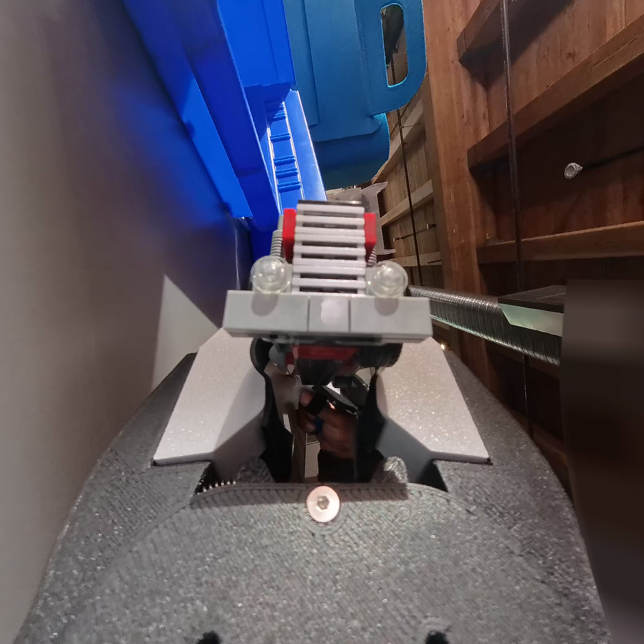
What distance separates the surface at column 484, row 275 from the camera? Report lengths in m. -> Estimated at 3.779m.
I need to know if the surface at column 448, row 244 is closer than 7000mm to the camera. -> Yes.
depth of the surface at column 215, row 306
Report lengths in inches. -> The surface at column 215, row 306 sits about 7.6in away.
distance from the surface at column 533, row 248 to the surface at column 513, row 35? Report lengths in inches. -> roughly 89.0in
